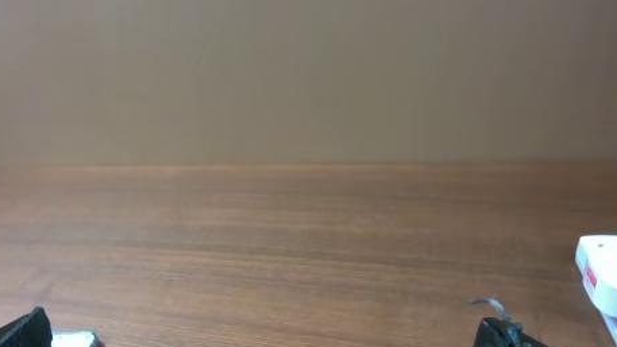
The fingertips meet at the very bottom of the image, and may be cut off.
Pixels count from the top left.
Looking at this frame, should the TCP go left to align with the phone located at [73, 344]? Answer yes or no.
Yes.

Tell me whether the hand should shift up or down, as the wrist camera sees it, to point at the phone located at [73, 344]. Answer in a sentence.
Per the wrist feed, pointing the jaws at the phone located at [73, 344] needs a move down.

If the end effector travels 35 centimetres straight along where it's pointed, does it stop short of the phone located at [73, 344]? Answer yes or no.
No.

